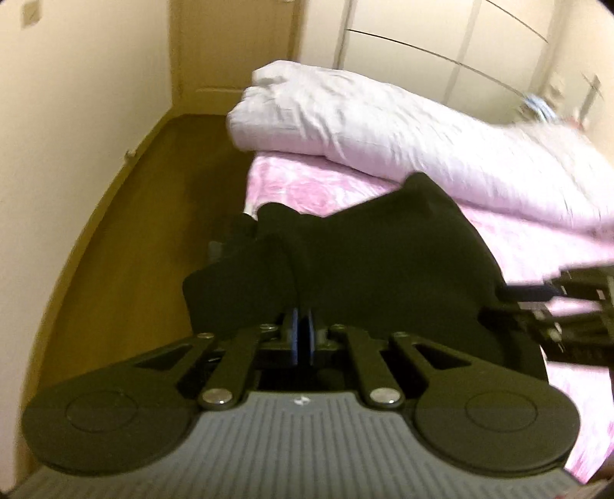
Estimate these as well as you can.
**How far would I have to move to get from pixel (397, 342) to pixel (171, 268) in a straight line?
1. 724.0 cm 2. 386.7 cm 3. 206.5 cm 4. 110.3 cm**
4

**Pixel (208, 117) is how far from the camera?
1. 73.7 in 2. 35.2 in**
1

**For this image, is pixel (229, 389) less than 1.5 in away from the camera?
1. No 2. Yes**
1

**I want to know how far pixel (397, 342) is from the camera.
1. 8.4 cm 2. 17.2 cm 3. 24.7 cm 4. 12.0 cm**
1

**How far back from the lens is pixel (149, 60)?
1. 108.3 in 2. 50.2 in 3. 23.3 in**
2

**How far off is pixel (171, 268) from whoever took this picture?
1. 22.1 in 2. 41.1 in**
2

